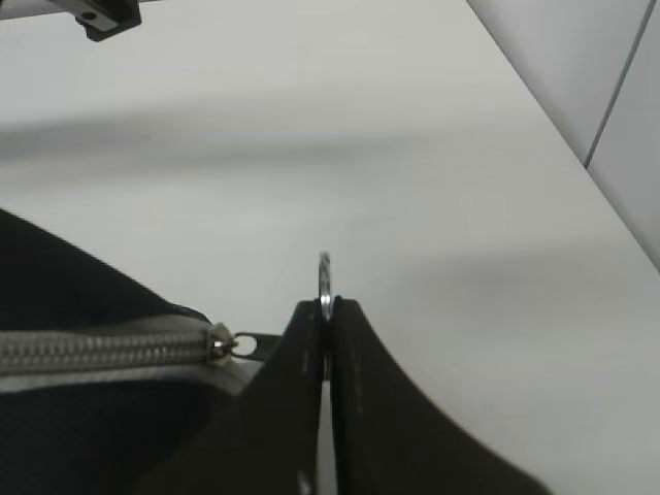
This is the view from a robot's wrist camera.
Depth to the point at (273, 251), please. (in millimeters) 370 millimeters.
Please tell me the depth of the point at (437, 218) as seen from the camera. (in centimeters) 38.3 centimeters.
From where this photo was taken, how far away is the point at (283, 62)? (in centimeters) 56.8 centimeters.
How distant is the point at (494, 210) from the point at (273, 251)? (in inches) 6.7 inches.
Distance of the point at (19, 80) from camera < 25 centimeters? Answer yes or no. No.
